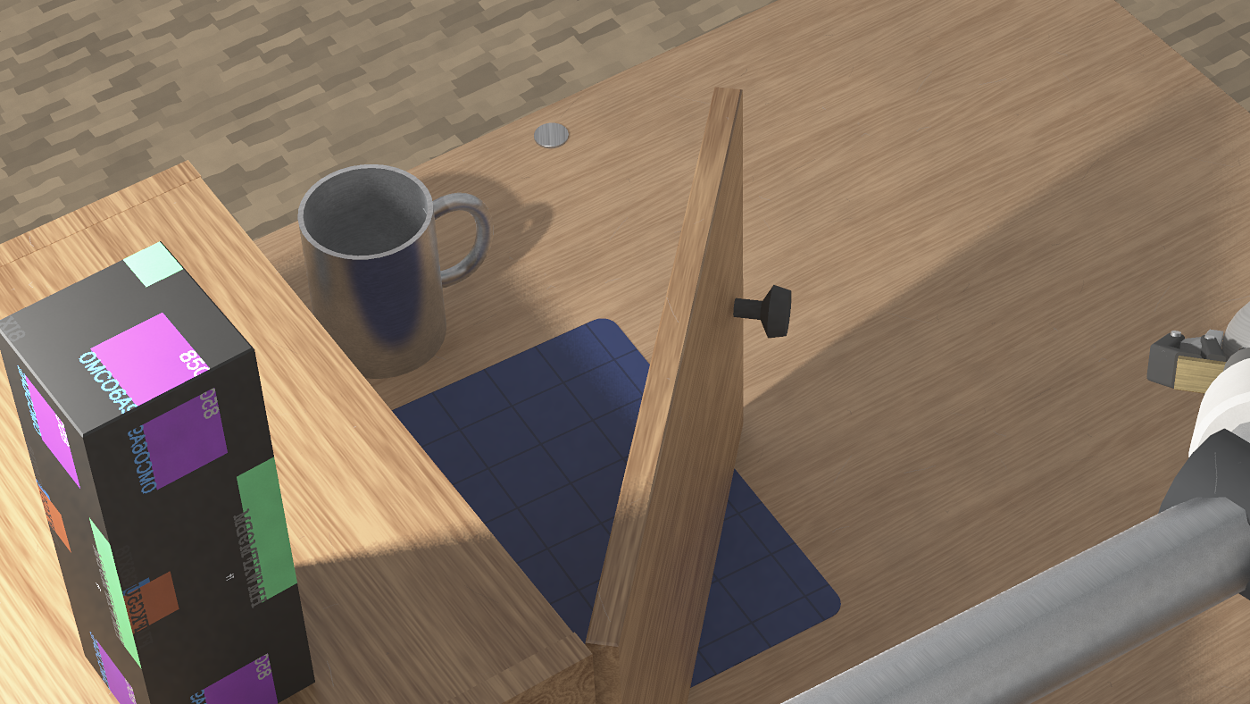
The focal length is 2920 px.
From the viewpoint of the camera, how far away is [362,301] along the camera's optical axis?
1611mm

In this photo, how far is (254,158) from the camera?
9.337 ft

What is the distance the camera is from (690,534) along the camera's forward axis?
1.426 m

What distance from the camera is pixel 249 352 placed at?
1051mm

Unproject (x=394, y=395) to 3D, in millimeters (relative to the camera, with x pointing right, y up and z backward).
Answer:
(-130, -24, -1649)

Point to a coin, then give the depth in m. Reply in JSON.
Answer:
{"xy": [551, 135], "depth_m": 1.787}

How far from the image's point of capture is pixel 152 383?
1.041 metres

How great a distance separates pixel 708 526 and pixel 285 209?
1365 millimetres

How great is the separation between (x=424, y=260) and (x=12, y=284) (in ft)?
1.006

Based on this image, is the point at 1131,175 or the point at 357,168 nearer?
the point at 357,168

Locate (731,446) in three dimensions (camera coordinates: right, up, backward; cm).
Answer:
(5.7, -5.1, -157.3)

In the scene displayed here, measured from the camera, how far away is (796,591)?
1544 millimetres

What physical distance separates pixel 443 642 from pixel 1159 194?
691 millimetres

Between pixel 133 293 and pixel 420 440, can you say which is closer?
pixel 133 293

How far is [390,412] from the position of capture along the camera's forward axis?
1300mm

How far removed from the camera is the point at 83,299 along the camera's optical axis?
1.070 m

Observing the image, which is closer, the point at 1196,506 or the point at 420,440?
the point at 1196,506

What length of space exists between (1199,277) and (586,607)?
0.423m
